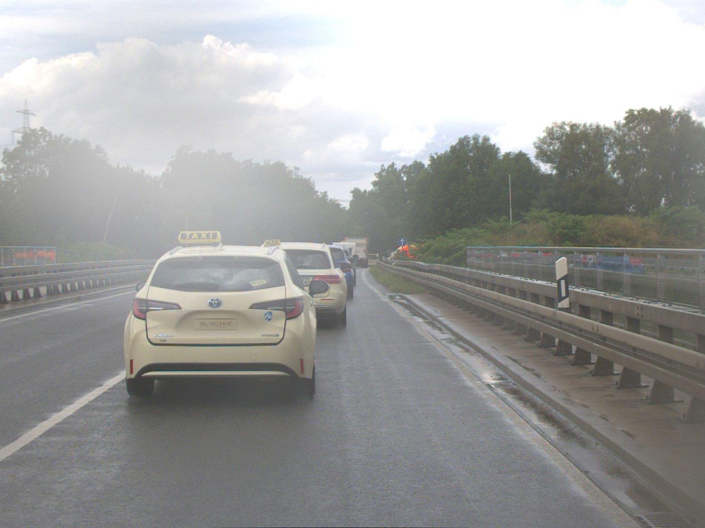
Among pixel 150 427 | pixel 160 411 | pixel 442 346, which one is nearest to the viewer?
pixel 150 427

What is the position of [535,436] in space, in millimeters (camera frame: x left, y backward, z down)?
(-1405, -11652, 1320)

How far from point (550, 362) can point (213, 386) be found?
571cm

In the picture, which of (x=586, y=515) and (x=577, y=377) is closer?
(x=586, y=515)

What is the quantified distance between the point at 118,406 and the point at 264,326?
1.53 metres

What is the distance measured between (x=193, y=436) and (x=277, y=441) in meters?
0.68

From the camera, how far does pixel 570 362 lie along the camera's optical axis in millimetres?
17400

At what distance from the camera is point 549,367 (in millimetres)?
16996

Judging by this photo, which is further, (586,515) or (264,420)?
(264,420)

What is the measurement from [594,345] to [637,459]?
4820 mm

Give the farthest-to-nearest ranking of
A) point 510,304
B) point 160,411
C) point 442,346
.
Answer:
point 510,304 > point 442,346 > point 160,411

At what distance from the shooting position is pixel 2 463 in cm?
1019

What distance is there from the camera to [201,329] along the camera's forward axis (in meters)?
13.1

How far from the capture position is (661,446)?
10653 mm

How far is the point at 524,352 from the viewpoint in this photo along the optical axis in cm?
1947

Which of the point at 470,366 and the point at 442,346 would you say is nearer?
the point at 470,366

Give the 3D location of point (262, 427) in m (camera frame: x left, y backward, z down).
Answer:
(0.76, -12.73, 1.37)

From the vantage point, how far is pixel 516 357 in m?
18.6

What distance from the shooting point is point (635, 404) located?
1313 centimetres

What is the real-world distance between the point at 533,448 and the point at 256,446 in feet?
6.63

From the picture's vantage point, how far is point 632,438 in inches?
432

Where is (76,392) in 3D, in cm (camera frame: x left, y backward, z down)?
(269, -1473, 125)

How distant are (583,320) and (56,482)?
24.6ft
